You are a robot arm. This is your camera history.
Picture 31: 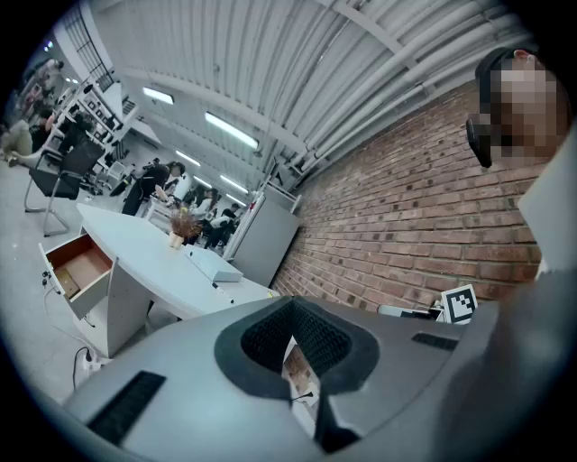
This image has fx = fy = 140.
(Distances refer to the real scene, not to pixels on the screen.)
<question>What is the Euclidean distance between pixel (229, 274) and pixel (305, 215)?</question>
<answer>134.8 centimeters</answer>
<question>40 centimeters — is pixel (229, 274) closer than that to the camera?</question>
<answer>no</answer>
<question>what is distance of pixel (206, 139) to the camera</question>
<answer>342.8 centimeters</answer>
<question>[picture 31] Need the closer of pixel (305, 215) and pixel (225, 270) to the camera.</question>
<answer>pixel (225, 270)</answer>
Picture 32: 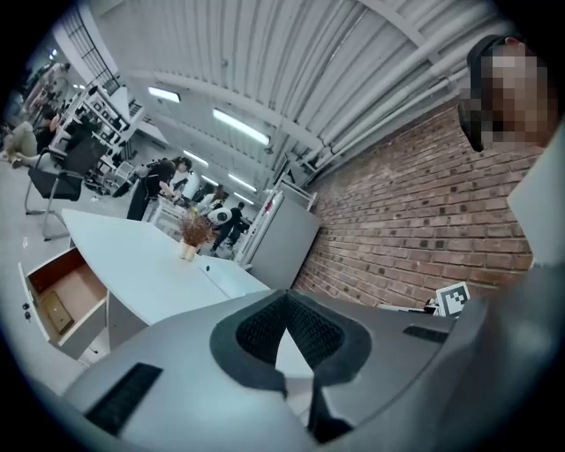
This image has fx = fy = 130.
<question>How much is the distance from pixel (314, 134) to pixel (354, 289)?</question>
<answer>240.3 centimeters</answer>
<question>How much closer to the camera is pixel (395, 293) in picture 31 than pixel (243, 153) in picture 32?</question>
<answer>327.1 centimeters</answer>
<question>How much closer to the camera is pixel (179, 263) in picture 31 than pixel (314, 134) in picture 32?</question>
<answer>149.9 centimeters</answer>
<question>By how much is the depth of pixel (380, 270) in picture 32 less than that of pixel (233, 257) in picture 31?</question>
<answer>71.5 centimeters</answer>
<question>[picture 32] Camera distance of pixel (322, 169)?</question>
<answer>263.8 centimeters</answer>
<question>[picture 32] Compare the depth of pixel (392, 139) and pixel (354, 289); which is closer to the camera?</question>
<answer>pixel (354, 289)</answer>
